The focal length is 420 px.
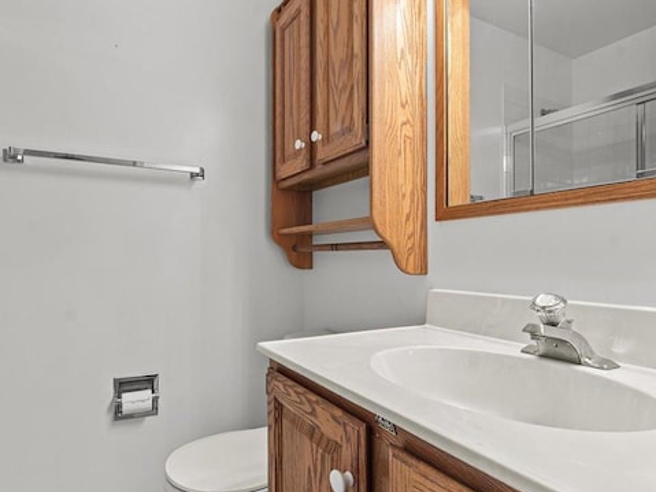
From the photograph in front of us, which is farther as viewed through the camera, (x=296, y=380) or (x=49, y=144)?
(x=49, y=144)

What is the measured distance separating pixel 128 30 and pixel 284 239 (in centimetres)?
98

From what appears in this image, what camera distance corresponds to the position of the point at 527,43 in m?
1.10

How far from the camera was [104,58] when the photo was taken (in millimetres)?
1477

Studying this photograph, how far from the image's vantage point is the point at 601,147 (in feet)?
3.03

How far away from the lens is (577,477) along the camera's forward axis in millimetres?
390

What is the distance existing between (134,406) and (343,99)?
1.26 meters

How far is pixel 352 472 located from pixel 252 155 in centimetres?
140

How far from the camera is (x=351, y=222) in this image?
1.26 m

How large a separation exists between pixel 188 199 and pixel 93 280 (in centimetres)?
46

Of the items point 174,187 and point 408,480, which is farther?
point 174,187

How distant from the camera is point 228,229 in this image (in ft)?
5.58

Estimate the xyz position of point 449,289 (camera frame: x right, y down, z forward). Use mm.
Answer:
(326, 121, 1187)

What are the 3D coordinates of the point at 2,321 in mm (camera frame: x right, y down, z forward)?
(-1064, 245, 1267)

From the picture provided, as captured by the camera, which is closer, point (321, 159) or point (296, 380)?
point (296, 380)

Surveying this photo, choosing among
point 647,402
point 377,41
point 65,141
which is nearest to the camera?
point 647,402

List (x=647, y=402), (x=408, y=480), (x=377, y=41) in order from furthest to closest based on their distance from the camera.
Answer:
(x=377, y=41), (x=647, y=402), (x=408, y=480)

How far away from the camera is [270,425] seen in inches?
35.5

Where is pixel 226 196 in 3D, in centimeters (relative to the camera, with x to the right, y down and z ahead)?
(-42, -20, 171)

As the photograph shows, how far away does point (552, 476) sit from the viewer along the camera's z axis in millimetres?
392

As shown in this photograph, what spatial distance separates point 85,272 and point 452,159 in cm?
125

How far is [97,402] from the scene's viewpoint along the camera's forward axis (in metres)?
1.40

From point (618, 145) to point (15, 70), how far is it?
1.70 metres
